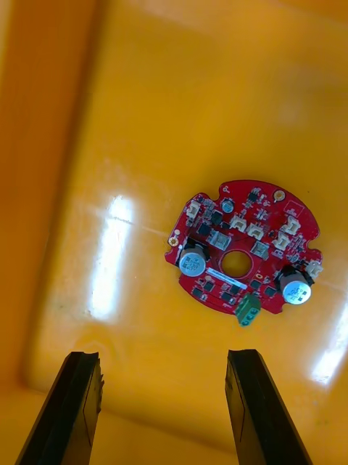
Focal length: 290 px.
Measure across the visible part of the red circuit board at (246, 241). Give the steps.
Actual size ≈ 9.0 cm
Edges: (198, 300), (288, 191)
Apparent size = √((288 - 198)² + (300 - 191)²) = 141 px
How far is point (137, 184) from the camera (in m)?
0.185
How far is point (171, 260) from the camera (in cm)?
18.7
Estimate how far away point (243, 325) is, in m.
0.179
